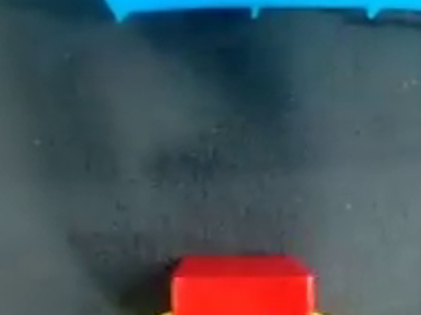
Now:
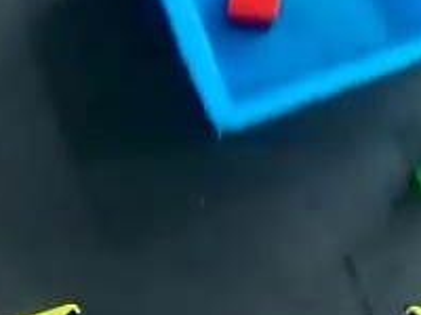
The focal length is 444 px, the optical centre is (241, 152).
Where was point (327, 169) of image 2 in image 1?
[331, 163]
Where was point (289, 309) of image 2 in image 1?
out of view
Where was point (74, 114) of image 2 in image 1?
out of view
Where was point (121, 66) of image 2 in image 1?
out of view
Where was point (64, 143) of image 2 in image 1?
out of view
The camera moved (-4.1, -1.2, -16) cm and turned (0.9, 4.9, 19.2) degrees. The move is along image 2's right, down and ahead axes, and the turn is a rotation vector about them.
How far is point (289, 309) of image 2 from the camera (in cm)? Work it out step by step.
Same point in image 1: out of view, so can't triangulate
Depth by eye: about 26.3 cm
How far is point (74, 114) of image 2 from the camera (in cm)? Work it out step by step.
Same point in image 1: out of view, so can't triangulate
Depth by eye: about 26.7 cm
